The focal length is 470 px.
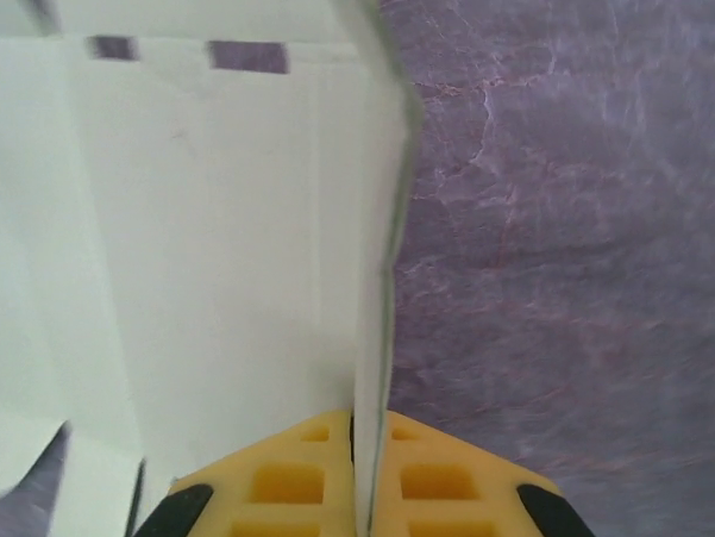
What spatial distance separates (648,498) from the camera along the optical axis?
17.3 cm

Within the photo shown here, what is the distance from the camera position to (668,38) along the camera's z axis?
219mm

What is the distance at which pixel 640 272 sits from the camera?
19.4 cm

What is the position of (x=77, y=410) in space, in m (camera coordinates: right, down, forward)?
(-0.113, 0.057, 0.189)

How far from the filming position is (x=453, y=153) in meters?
0.216

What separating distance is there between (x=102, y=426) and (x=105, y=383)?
0.022 m

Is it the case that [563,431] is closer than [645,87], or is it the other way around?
[563,431]

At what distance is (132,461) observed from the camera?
188 mm

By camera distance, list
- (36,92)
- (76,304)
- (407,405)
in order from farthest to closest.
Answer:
1. (407,405)
2. (76,304)
3. (36,92)

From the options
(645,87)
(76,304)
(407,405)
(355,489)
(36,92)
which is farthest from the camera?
(645,87)

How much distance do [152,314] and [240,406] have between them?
47 mm

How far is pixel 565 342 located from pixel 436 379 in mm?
55

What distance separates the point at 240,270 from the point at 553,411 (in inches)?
5.25

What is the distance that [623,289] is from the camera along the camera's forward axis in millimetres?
193

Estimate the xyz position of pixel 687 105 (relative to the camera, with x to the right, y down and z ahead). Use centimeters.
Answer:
(15.3, -7.6, 21.0)

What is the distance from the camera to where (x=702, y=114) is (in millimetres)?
208

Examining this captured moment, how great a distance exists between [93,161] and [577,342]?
192 millimetres

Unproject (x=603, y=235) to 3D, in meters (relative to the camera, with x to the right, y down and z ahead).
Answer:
(0.107, -0.015, 0.199)

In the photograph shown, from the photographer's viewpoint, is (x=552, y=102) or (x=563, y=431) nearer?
(x=563, y=431)

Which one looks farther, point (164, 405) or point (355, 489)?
point (164, 405)

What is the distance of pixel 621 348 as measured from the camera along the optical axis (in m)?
0.187

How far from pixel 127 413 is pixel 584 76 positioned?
0.824 ft

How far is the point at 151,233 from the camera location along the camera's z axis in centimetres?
15.9
